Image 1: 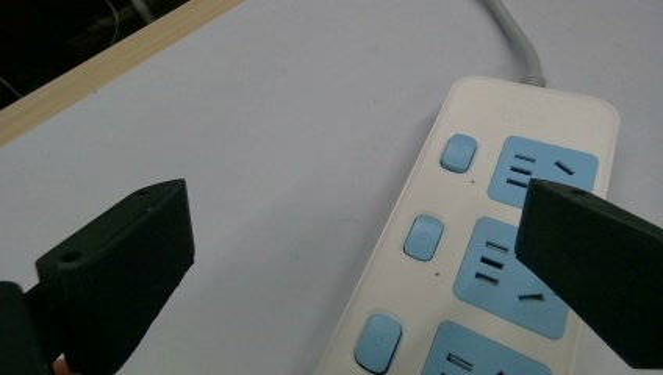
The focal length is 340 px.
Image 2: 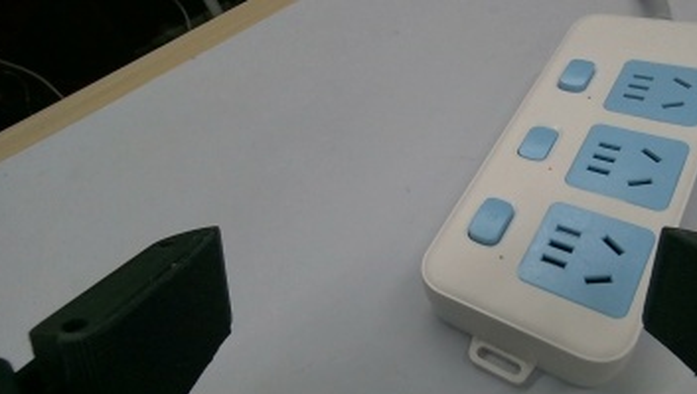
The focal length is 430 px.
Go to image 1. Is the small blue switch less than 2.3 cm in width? Yes
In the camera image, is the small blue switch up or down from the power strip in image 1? up
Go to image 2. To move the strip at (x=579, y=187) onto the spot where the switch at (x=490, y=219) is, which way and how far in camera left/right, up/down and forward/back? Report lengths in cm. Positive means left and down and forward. (3.2, 1.1, -0.2)
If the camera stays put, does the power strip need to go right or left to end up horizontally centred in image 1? left
